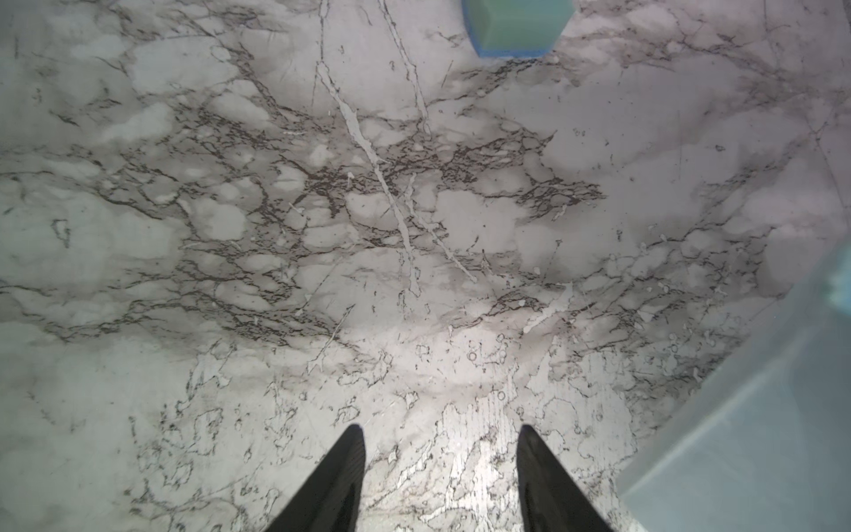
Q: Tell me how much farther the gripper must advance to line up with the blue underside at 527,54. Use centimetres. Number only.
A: 19.6
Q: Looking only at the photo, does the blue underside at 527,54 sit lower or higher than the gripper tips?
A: Higher
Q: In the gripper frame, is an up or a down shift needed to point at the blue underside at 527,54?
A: up
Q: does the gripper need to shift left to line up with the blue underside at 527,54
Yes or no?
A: No
